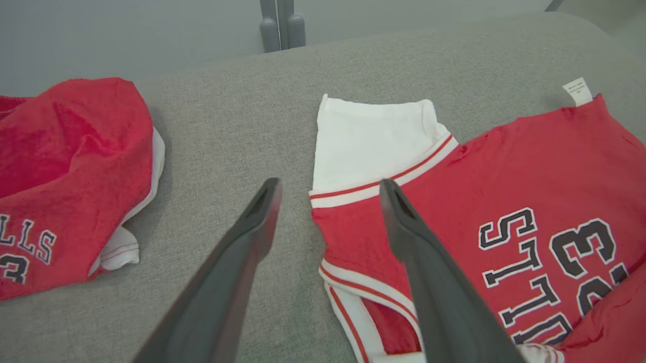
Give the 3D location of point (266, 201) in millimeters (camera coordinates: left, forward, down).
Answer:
(21, 91, 11)

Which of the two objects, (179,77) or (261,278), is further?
(179,77)

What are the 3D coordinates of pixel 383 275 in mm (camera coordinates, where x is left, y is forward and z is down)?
(-48, 194, 81)

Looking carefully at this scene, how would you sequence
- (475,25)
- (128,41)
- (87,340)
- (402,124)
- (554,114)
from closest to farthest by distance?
(87,340) → (402,124) → (554,114) → (475,25) → (128,41)

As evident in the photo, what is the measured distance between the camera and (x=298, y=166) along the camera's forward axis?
24.5 centimetres

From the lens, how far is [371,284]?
0.187m

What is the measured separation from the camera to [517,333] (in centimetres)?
19.2

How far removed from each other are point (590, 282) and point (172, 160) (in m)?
0.416

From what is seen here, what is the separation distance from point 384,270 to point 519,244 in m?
0.135

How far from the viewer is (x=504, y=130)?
0.273 metres

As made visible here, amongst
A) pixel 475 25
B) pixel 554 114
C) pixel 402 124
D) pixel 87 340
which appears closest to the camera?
pixel 87 340

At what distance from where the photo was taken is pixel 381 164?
243 millimetres

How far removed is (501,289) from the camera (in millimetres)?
206

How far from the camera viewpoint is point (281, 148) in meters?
0.253

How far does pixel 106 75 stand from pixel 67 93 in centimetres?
48.0

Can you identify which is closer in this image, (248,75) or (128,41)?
(248,75)

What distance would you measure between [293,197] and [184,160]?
115 mm

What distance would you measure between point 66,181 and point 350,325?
22.0cm

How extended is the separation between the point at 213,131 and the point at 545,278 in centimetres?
34.9

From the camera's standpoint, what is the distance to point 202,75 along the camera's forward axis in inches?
12.03

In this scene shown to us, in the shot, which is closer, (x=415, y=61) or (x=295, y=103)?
(x=295, y=103)

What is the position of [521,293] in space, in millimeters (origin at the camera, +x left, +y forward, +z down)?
(-172, 206, 105)

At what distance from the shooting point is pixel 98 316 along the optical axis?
180 mm
